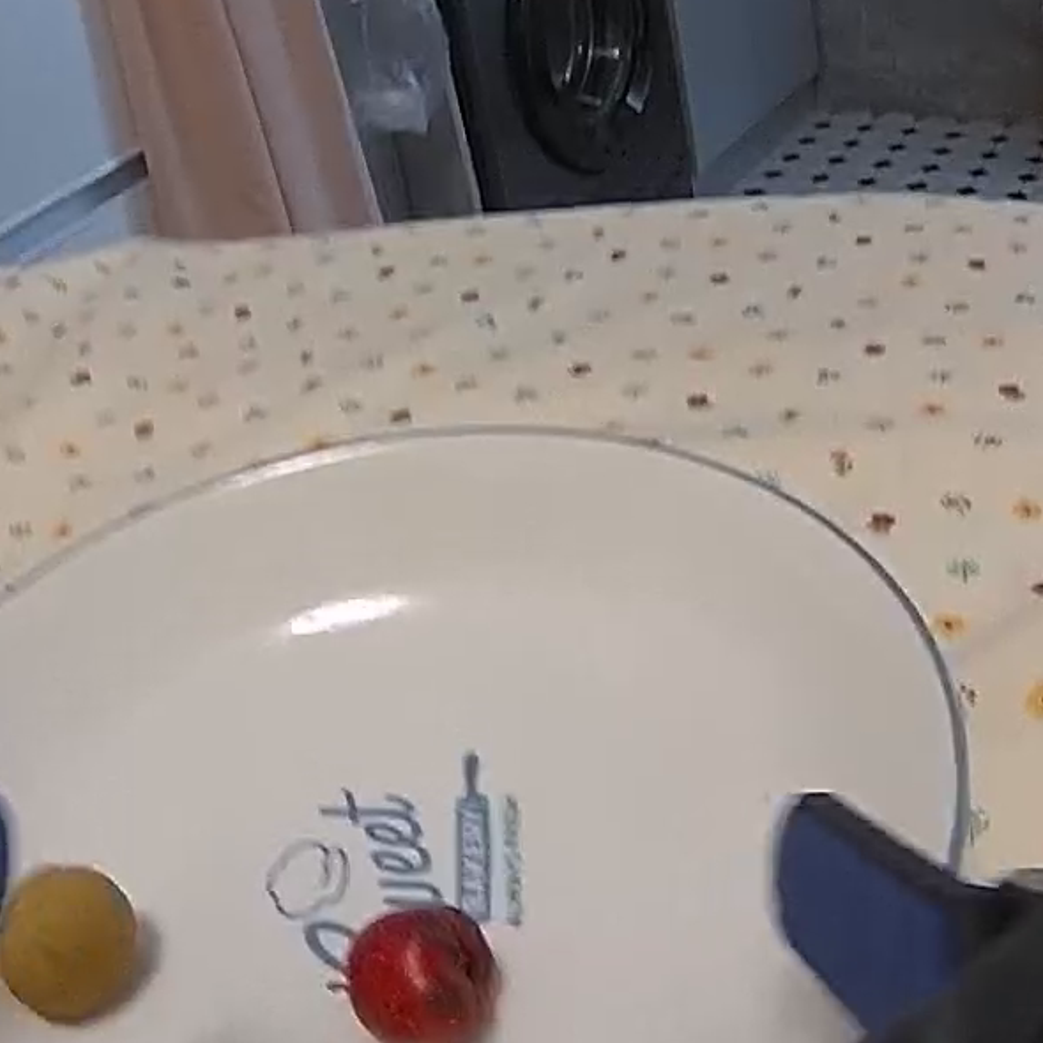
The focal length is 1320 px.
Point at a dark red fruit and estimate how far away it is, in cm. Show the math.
Position in the image: (421, 969)
Opposite edges: (347, 981), (499, 981)
Size in pixels = 499 − 347 = 152 px
Real size ≈ 2.4 cm
Depth = focal length × real size ÷ size in pixels = 1320 × 2.4 ÷ 152 = 20.8 cm
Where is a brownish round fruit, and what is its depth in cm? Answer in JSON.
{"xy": [68, 937], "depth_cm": 21.5}
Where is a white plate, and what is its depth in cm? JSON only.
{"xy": [264, 697], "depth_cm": 28.4}
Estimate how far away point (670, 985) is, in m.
0.203
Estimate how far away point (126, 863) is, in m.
0.253
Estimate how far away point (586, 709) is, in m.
0.259
